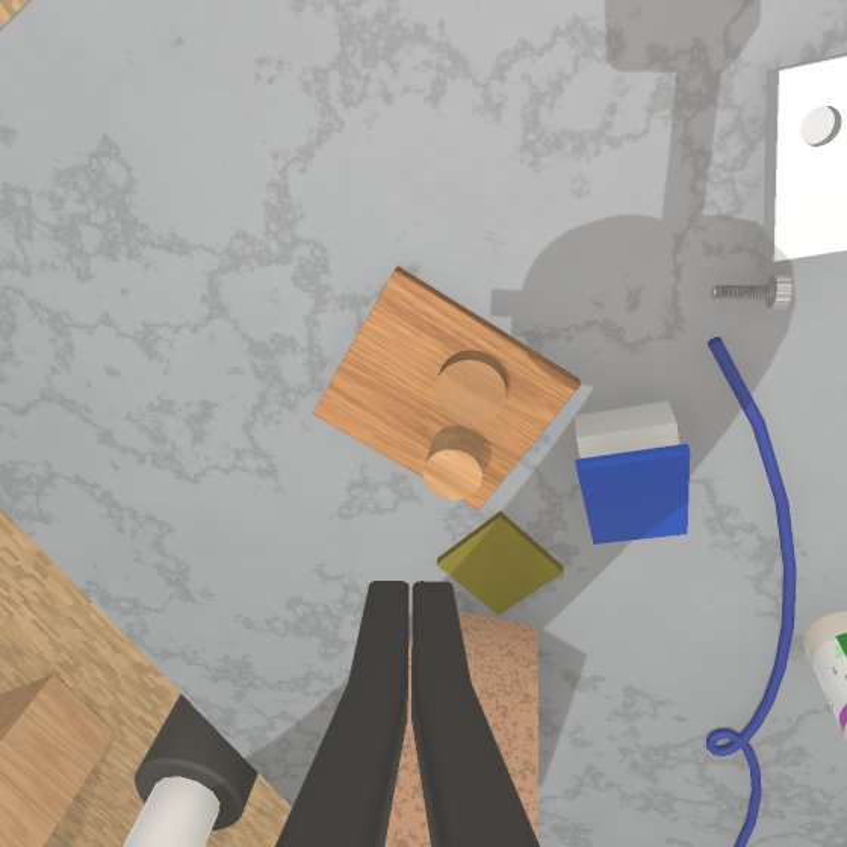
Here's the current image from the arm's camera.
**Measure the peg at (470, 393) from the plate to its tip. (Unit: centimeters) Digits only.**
1.2

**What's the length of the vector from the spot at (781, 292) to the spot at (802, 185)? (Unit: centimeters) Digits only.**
4.4

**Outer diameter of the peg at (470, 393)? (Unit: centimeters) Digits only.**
3.4

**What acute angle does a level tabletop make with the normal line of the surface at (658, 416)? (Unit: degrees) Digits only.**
0

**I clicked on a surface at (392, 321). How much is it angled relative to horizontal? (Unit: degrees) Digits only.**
0

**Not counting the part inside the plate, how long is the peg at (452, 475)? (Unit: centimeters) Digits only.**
2.4

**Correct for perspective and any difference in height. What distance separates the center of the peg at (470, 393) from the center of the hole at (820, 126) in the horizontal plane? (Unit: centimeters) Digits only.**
17.3

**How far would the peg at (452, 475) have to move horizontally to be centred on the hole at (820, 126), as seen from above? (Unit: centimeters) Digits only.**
20.6

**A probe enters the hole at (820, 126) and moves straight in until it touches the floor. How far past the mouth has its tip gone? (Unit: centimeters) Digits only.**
0.7

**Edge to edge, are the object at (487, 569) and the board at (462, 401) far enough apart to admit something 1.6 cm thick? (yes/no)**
no

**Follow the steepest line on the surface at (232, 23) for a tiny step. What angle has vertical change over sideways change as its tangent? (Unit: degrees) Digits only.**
0

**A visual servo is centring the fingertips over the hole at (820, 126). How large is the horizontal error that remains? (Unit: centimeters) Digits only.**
15.4

